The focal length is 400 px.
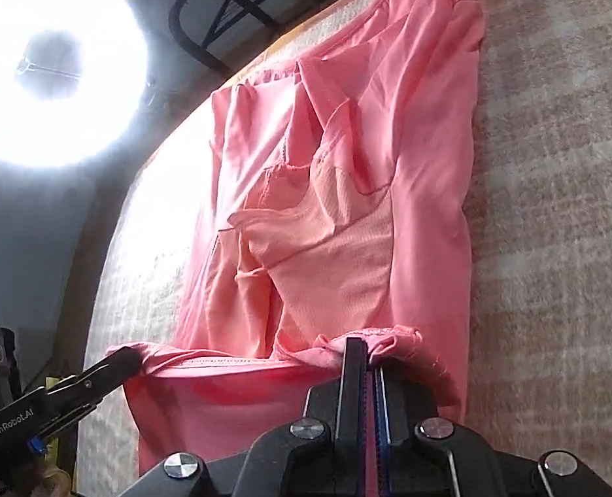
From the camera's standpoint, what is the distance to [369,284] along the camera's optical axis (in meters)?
0.172

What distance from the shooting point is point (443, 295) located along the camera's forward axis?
5.77 inches

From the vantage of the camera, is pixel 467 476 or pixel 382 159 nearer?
pixel 467 476

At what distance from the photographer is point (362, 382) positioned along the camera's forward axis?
0.097 m

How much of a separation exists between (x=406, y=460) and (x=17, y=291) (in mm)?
2662

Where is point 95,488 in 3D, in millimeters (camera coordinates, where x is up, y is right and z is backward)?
(-308, -287, -405)

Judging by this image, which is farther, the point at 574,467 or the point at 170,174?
the point at 170,174

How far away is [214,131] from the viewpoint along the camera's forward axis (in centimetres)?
35.8

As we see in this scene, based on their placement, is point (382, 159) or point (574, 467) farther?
point (382, 159)

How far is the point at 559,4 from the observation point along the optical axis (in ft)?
0.521

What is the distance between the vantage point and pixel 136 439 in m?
0.323

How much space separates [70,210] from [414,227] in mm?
2715

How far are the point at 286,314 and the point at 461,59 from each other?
16.1 centimetres

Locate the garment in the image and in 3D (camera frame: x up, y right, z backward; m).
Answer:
(358,195), at (0.026, 0.025, -0.192)

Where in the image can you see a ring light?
[48,64]

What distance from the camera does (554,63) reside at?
153mm

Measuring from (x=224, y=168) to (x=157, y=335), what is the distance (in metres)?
0.160

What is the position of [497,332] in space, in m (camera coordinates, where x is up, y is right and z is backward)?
(-0.032, 0.071, -0.136)

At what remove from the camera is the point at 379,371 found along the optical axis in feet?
0.340
